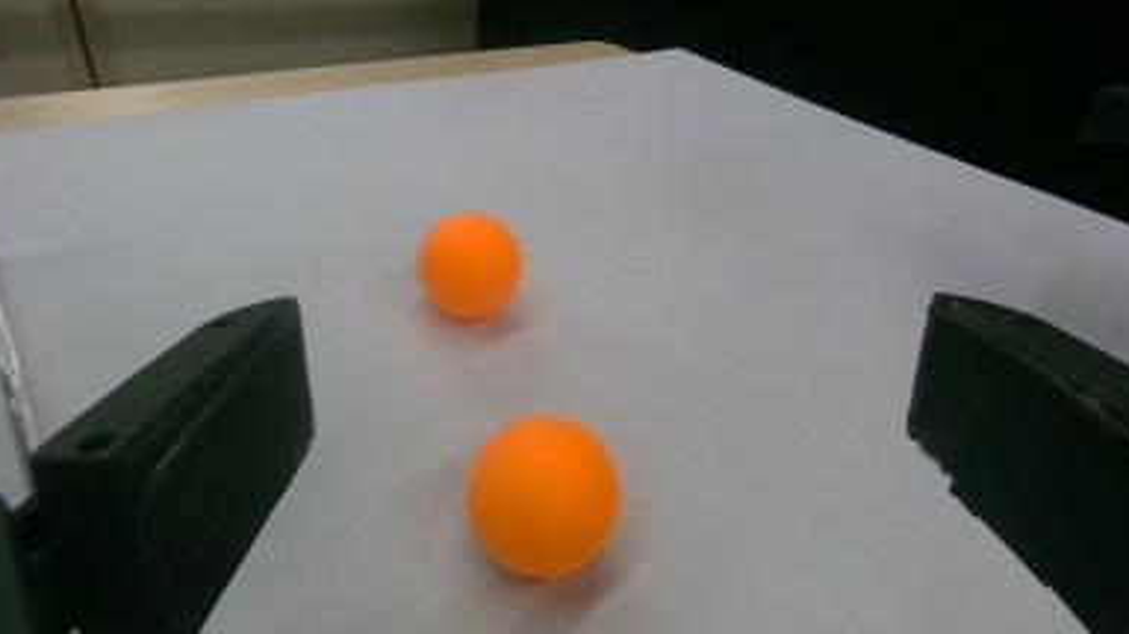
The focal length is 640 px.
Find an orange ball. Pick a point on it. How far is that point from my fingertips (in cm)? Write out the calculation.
Where the fingertips would meet: pixel (600, 322), depth: about 11.4 cm
Orange ball: pixel (543, 479), depth: about 15.2 cm
Ahead = object depth - fingertip depth = 15.2 - 11.4 = 3.8 cm
Right of the fingertips: about -1.0 cm
Down from the fingertips: about 4.0 cm
Total distance = sqrt(ahead^2 + right^2 + down^2) = sqrt(3.8^2 + (-1.0)^2 + 4.0^2) = 5.6 cm
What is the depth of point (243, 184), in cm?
31.0
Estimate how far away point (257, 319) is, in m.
0.08
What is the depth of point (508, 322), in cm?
25.6
